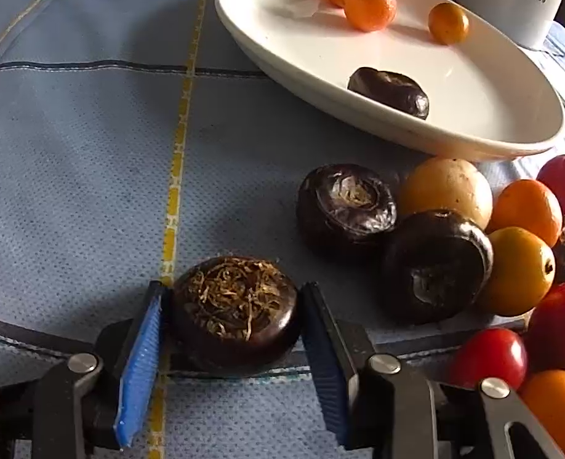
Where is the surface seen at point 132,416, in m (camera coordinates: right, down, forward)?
(-0.031, 0.042, 0.071)

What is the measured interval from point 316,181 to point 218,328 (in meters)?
0.067

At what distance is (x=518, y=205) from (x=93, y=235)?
0.184 metres

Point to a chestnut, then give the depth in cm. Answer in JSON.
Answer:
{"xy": [234, 311], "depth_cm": 10.4}

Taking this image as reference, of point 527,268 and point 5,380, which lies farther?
point 527,268

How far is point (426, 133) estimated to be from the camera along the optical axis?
149mm

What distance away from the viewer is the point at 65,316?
0.115 meters

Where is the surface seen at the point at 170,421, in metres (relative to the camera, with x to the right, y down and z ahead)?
(-0.033, 0.061, 0.104)

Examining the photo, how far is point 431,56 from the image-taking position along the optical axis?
26.4 centimetres

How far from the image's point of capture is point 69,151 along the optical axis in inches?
6.15

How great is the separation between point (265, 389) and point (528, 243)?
0.112m

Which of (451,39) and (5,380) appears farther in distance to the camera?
(451,39)

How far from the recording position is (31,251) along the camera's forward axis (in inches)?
4.92

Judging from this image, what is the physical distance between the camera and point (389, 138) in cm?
17.0

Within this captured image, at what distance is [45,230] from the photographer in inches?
5.19

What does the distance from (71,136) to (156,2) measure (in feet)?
0.561

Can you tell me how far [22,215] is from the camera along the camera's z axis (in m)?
0.133

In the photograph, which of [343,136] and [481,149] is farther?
[343,136]
